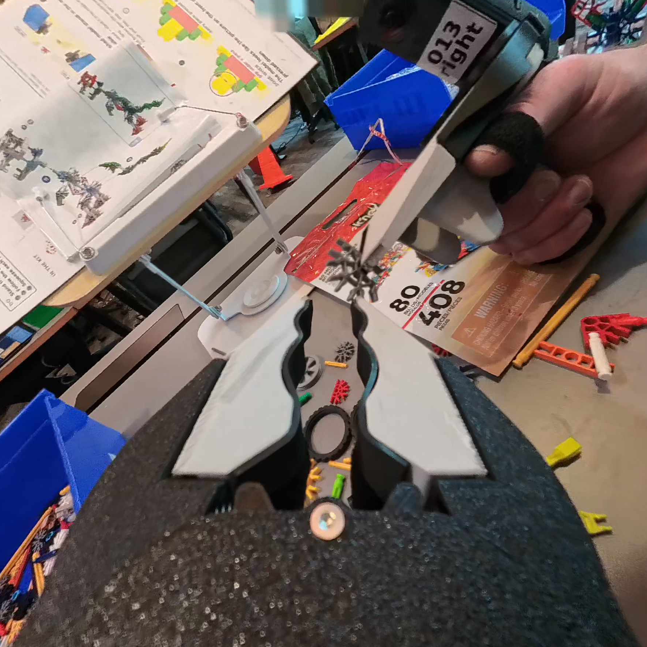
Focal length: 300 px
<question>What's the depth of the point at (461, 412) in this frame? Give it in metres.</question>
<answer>About 0.074 metres.</answer>
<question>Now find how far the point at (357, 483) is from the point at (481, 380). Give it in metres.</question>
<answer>About 0.110 metres.</answer>
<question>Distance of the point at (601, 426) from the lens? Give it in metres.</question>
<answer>About 0.151 metres.</answer>
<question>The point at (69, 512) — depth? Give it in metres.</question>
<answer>About 0.337 metres.</answer>
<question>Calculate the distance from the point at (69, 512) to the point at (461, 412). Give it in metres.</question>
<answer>About 0.456 metres.</answer>
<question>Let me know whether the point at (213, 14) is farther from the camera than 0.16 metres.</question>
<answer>Yes.</answer>
